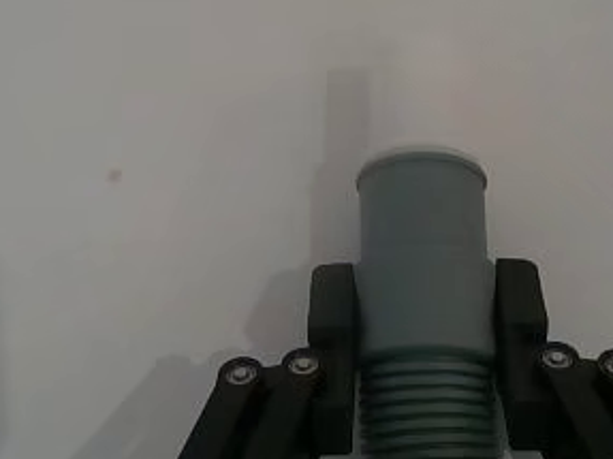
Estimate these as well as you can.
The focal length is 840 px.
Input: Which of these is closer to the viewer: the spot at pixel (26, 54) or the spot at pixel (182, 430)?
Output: The spot at pixel (182, 430), it seems.
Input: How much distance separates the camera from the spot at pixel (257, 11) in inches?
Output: Depth: 7.8 inches.
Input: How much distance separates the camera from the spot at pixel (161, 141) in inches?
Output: Approximately 7.4 inches.
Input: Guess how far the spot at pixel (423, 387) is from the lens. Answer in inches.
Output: About 5.8 inches from the camera.
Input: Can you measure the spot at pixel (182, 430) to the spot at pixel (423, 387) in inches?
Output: About 1.9 inches, straight-line.
